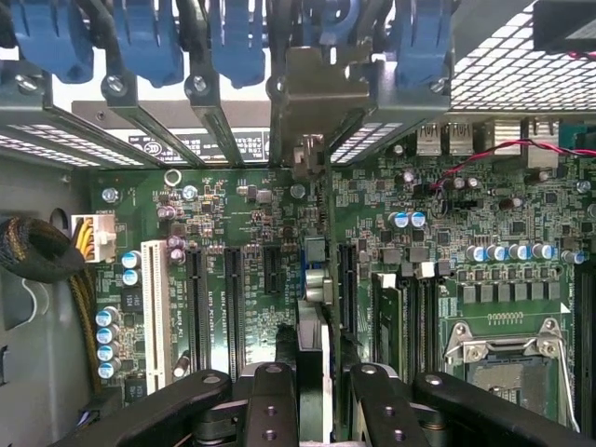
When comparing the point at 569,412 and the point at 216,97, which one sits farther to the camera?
the point at 569,412

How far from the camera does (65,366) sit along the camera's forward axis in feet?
0.58

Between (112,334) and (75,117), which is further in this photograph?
(112,334)

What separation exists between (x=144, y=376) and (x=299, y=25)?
189mm

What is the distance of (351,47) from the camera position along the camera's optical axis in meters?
0.09

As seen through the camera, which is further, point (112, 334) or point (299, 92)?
point (112, 334)

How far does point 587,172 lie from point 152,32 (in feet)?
0.81

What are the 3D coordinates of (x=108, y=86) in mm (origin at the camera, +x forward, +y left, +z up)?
(89, 46, 35)

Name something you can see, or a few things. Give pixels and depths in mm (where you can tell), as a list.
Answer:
- gpu (314, 349)
- blue latches (234, 38): 79 mm

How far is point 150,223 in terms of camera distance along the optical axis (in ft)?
0.65

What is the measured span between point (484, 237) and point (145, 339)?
19.5 centimetres

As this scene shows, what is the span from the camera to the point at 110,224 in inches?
7.36

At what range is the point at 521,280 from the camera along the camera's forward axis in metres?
0.21

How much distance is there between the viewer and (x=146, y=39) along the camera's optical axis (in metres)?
0.08

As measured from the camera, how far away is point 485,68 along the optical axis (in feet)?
0.40

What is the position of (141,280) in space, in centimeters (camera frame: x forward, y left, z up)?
(19.5, 8.3, -2.8)

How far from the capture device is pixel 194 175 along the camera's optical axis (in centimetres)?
19.8

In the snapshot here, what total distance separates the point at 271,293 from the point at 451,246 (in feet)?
0.35
